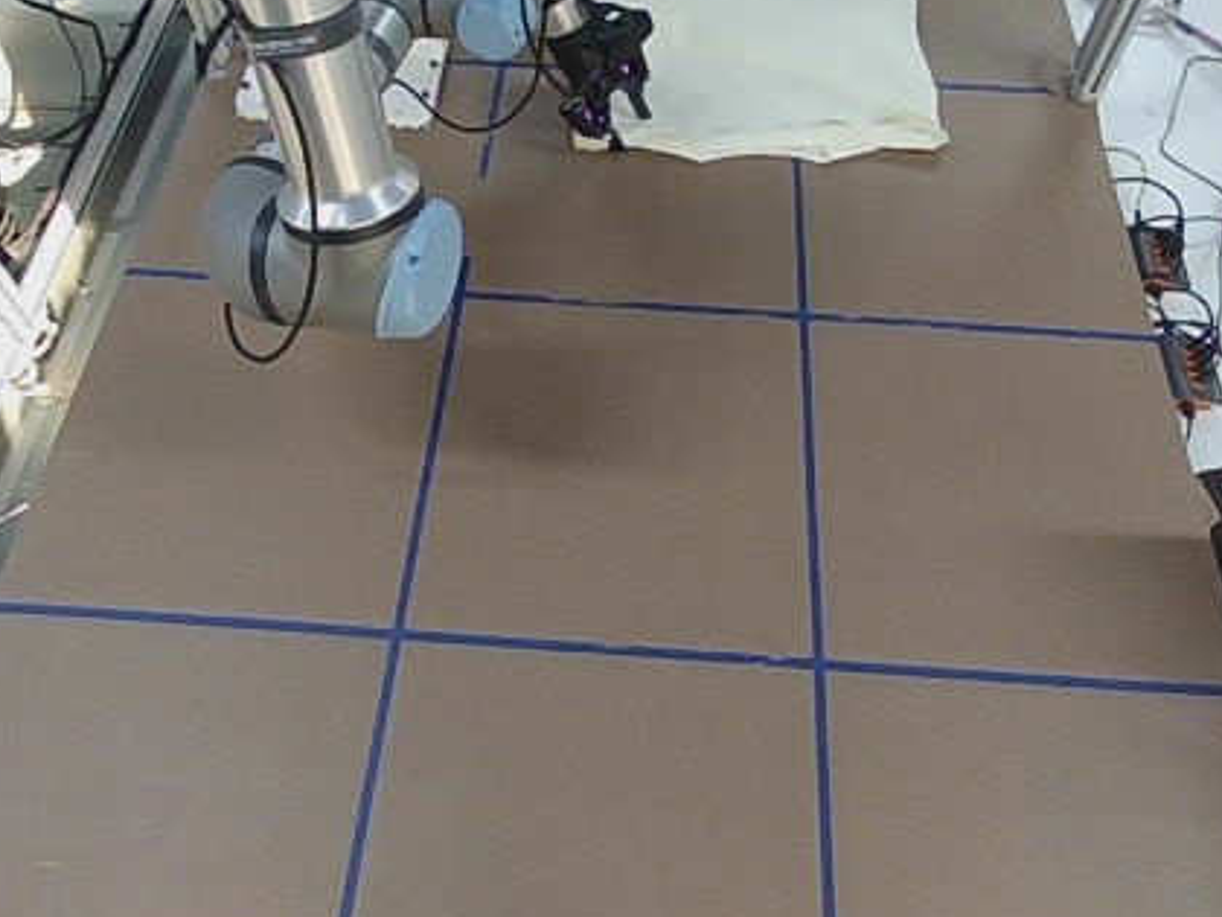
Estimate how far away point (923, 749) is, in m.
0.960
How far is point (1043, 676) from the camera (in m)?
0.999
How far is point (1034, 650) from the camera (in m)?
1.013
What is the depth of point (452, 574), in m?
1.056
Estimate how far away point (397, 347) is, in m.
1.208
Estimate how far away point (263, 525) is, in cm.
108.5
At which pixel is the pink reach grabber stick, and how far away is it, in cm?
(1168, 13), 168.5 cm
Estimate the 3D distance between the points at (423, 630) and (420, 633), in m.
0.004
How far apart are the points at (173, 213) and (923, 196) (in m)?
0.928
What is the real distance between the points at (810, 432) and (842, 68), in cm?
57.1
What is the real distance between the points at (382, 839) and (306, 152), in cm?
58.1
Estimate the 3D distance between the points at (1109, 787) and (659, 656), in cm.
40.9
